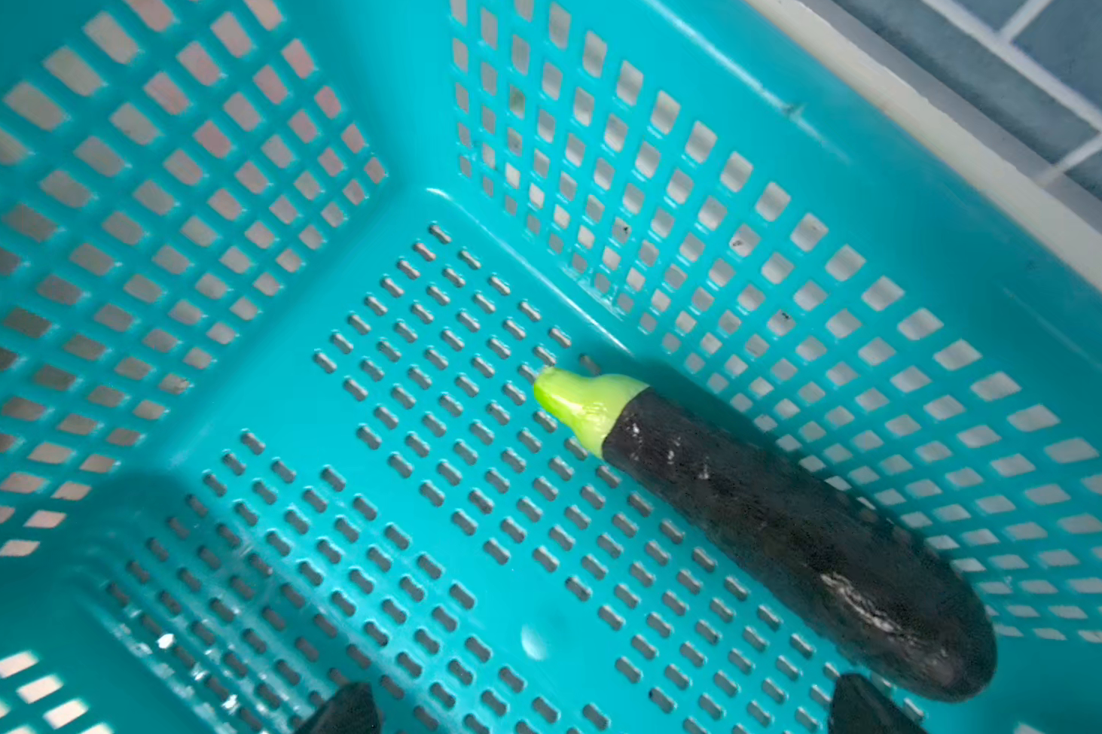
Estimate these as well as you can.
If the photo were flipped vertically, which side would the basket at pixel (258, 197) be on, right or left?
(A) left
(B) right
(A)
Would turning the camera right swing it away from or toward the eggplant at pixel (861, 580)?
(A) away from
(B) toward
(B)
